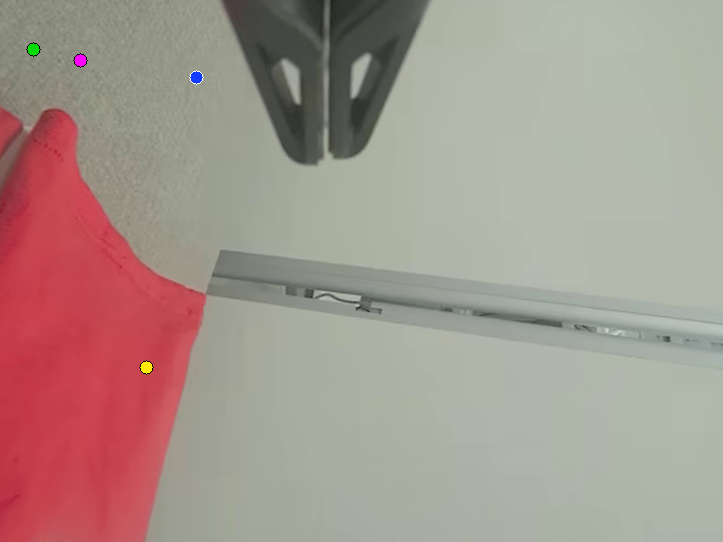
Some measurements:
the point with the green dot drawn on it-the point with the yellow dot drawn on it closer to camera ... The point with the green dot drawn on it
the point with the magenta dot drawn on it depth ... 27.7 cm
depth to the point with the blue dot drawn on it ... 39.6 cm
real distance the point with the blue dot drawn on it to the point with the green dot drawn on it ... 15.7 cm
